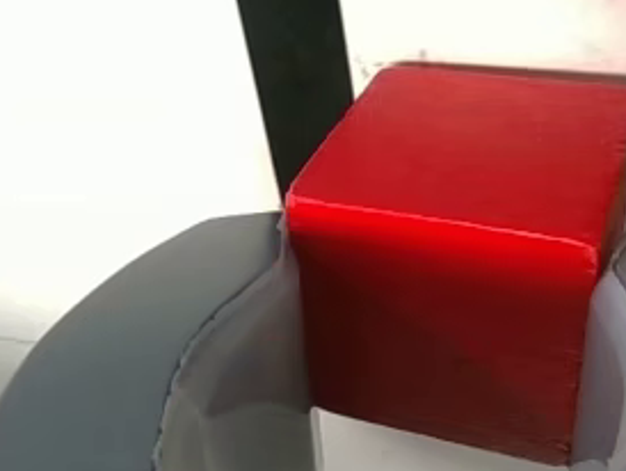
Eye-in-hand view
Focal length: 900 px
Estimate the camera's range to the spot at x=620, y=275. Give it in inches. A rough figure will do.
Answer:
4
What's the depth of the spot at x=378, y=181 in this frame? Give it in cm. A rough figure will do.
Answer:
11
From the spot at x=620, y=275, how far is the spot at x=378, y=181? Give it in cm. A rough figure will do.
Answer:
3
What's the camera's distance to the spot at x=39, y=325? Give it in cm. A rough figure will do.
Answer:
22
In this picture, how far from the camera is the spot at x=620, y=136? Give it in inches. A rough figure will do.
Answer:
5
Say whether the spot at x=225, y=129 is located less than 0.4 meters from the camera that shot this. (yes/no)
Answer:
Yes
